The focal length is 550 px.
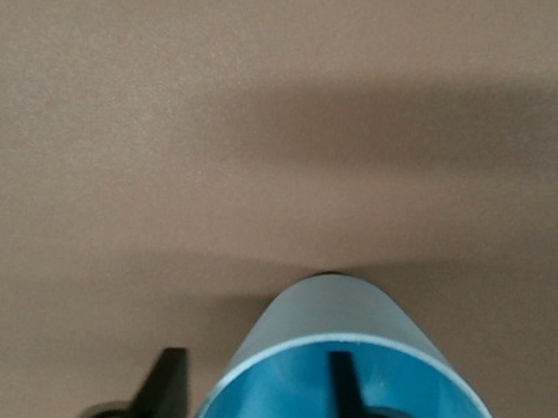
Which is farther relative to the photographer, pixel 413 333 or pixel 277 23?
pixel 277 23

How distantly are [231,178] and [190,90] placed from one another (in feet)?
0.116

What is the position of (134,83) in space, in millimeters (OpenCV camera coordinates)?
(-53, -46, 197)

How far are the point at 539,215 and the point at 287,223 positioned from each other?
0.092 meters

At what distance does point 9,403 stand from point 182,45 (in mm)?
158

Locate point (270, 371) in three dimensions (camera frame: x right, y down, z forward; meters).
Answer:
(-0.003, 0.062, 0.211)

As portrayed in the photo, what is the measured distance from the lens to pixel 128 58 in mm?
196

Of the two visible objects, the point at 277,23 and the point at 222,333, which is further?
the point at 222,333

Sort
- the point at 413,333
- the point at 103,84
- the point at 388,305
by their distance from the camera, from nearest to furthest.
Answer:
the point at 413,333
the point at 388,305
the point at 103,84

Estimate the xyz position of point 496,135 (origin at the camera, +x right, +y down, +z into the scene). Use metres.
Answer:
(0.078, -0.026, 0.192)

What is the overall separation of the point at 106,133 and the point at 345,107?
8.8cm

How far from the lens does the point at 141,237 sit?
0.679 feet

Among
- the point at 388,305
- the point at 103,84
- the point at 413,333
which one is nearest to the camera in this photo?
the point at 413,333

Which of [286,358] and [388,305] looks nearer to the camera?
[388,305]

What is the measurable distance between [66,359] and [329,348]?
10.3 cm

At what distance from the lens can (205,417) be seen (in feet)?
0.459

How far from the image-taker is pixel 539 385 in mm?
206

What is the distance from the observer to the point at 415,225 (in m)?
0.199

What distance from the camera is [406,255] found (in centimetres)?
20.1

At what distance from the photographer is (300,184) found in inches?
7.86

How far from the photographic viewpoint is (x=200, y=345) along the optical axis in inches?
8.37

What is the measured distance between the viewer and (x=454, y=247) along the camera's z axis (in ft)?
0.655

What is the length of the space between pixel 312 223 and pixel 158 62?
81mm
